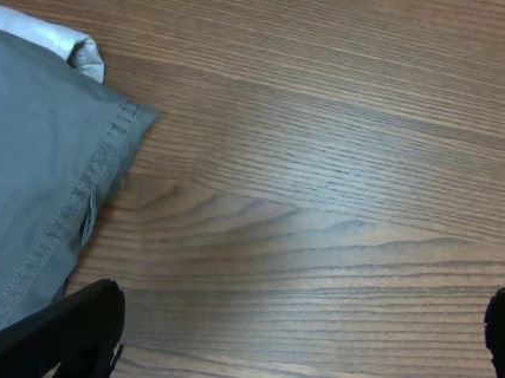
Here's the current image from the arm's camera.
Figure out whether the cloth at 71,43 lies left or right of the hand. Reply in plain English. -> My answer: left.
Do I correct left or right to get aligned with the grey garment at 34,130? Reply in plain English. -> Confirmed: left.
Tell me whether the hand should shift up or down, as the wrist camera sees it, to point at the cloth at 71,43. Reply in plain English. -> Move the hand up.
